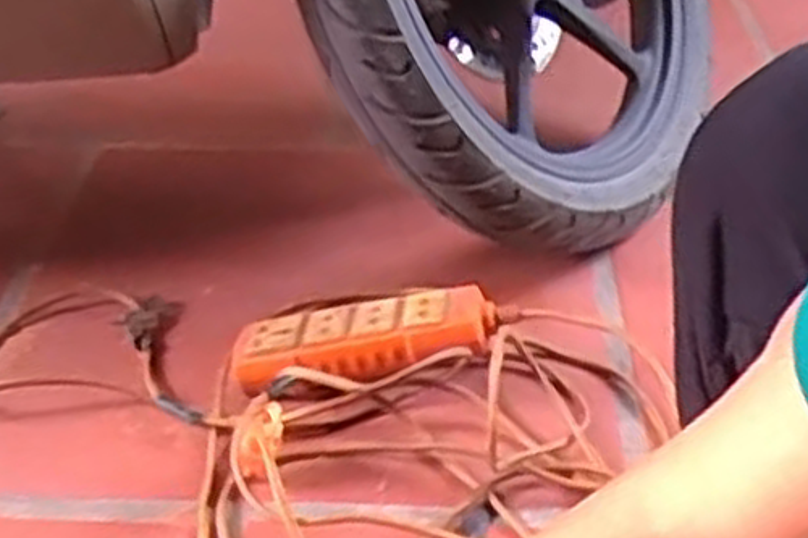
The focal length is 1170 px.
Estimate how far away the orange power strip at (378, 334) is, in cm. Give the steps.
Edge pixels: (230, 364), (494, 317)
Physical span ≈ 20.2 cm
Span in pixels = √((494 − 230)² + (364 − 317)²) = 268 px
Depth = focal length × physical span ÷ span in pixels = 1170 × 20.2 ÷ 268 = 88.2 cm
